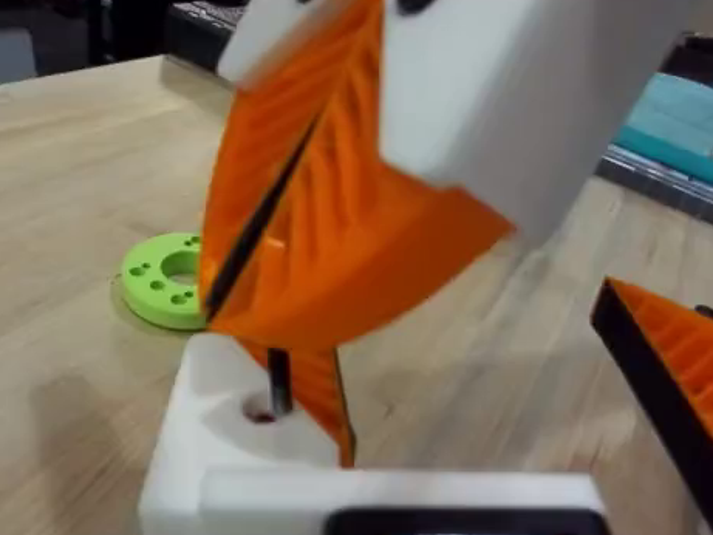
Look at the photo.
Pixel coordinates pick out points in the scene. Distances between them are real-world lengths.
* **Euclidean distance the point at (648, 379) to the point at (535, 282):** 42.6 centimeters
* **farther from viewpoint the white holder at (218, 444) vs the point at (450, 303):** The point at (450, 303)
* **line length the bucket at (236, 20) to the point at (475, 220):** Can't see any bucket
